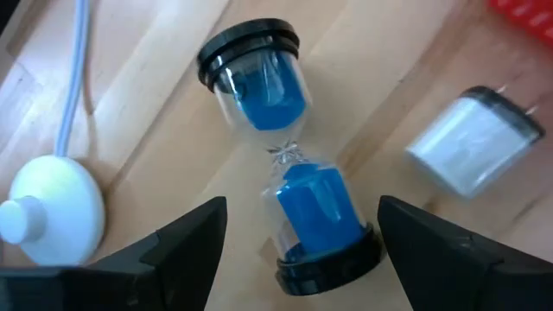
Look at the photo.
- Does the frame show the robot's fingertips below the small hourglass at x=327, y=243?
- No.
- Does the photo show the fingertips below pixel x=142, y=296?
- No.
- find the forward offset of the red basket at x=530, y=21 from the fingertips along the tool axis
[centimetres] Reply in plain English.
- In the pointing direction, the distance still to close between the jaws and the red basket at x=530, y=21 is 2.4 centimetres.
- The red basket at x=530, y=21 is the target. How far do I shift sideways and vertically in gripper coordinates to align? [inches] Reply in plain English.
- To center the red basket at x=530, y=21 on the tool axis, the gripper moves 3.5 inches right and 2.7 inches up.
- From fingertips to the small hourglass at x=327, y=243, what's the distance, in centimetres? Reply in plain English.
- The small hourglass at x=327, y=243 lies roughly 1.6 centimetres from the fingertips.
